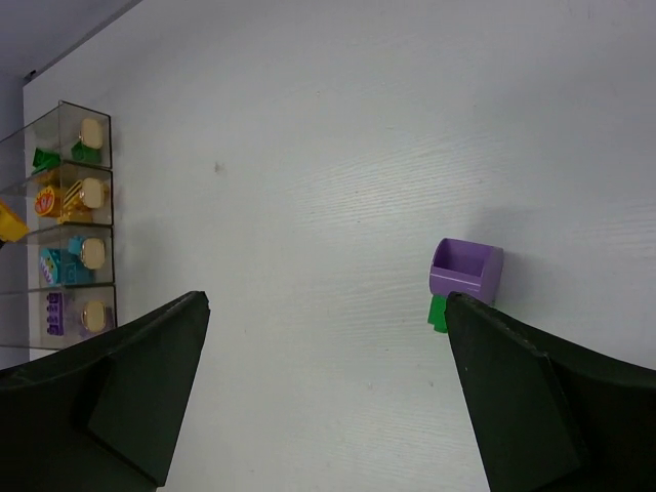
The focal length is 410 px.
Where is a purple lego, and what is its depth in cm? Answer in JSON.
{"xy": [465, 267], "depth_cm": 24.8}
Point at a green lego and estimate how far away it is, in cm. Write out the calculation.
Location: (436, 317)
Edge pixels: (436, 295), (437, 331)
Size in pixels = sqrt((437 - 436)^2 + (331 - 295)^2) = 36 px
Real size ≈ 2.4 cm
Depth = focal length * real size / size in pixels = 410 * 2.4 / 36 = 27.3 cm
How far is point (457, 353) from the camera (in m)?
0.14
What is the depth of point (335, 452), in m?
0.35
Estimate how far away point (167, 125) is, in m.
0.49
